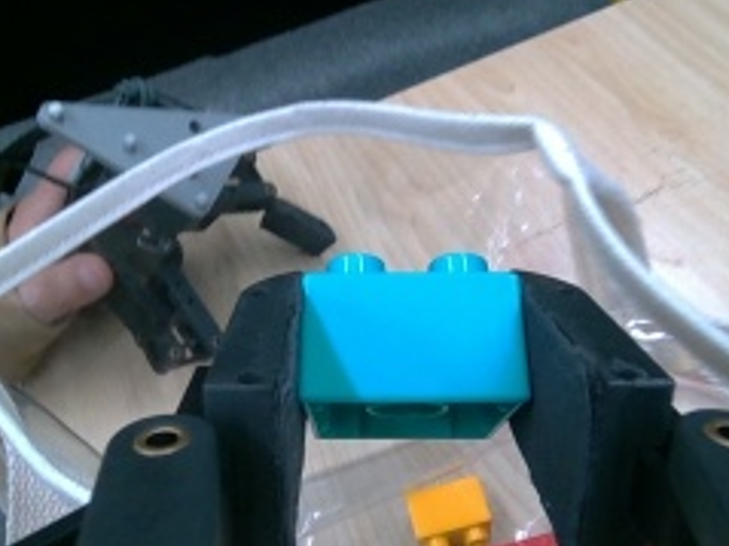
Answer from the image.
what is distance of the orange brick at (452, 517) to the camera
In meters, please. Around 0.264 meters.
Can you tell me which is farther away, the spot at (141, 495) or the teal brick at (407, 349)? It would be the teal brick at (407, 349).
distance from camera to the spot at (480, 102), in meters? 0.444 meters or so.
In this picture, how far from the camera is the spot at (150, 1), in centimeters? I'd estimate 122.2 centimeters.
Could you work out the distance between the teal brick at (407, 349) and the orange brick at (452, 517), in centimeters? Looks like 19.5 centimeters.
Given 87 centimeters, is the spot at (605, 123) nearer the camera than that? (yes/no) Yes.
